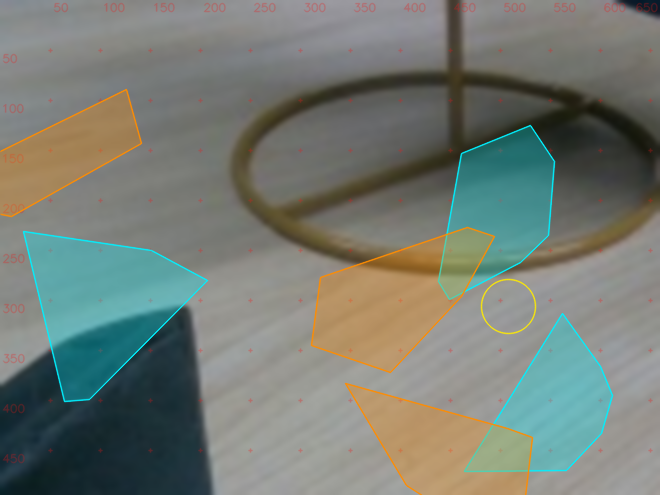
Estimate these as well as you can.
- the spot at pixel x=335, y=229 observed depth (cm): 28.6
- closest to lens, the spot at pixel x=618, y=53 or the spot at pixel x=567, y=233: spot at pixel x=567, y=233
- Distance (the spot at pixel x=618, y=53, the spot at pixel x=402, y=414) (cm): 28.6
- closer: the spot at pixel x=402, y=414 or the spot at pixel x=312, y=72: spot at pixel x=402, y=414
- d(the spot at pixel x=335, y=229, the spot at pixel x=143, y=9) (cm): 26.1
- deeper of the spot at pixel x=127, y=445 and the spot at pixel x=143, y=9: spot at pixel x=143, y=9
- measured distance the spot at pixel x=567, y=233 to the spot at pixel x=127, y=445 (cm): 21.8
